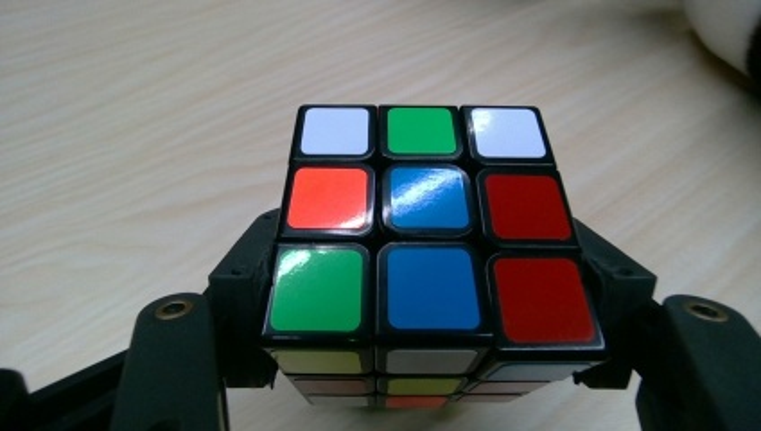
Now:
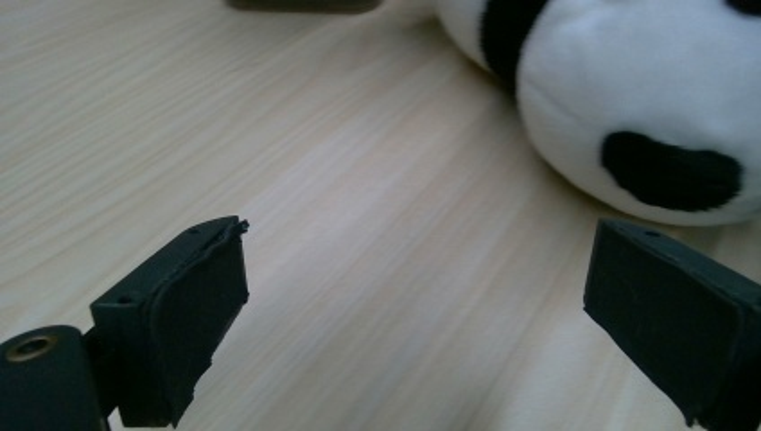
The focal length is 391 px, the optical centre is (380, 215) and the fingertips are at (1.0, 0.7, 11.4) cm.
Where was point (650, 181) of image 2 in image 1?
out of view
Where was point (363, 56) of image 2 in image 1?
[587, 35]
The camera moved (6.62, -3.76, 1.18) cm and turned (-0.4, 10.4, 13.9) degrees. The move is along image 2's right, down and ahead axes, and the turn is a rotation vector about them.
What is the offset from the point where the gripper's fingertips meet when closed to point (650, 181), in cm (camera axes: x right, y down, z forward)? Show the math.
In image 1: out of view, so can't triangulate
Estimated depth: about 14.2 cm
Right of the camera = (x - centre x) * depth / focal length = (650 - 380) * 14.2 / 391 = 9.8 cm
Down from the camera = (y - centre y) * depth / focal length = (181 - 215) * 14.2 / 391 = -1.2 cm
Offset = (right, down, depth) - fingertips = (9.8, -1.2, 14.2) - (1.0, 0.7, 11.4) = (8.8, -1.9, 2.8) cm
Would the fingertips close on that exact spot? no
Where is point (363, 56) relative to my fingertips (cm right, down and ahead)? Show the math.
In image 1: (587, 35)
Lens distortion: small
Corrected for the turn = (587, 35) rotated by (0.4, -10.4, -13.9) degrees = (459, 10)
Shift in x = 459 - 363 = 96 px
Pixels from centre = 459 - 380 = 79 px
Depth = (focal length * move right - pixels from centre * move ahead) / shift = (391 * 6.62 - 79 * 1.18) / 96 = (2588.42 - 93.22) / 96 = 2495.2 / 96 = 26.0 cm
Right of the camera = (x - centre x) * depth / focal length = (363 - 380) * 26.0 / 391 = -1.1 cm
Down from the camera = (y - centre y) * depth / focal length = (56 - 215) * 26.0 / 391 = -10.6 cm
Offset = (right, down, depth) - fingertips = (-1.1, -10.6, 26.0) - (1.0, 0.7, 11.4) = (-2.1, -11.3, 14.6) cm
Would the fingertips close on that exact spot? no
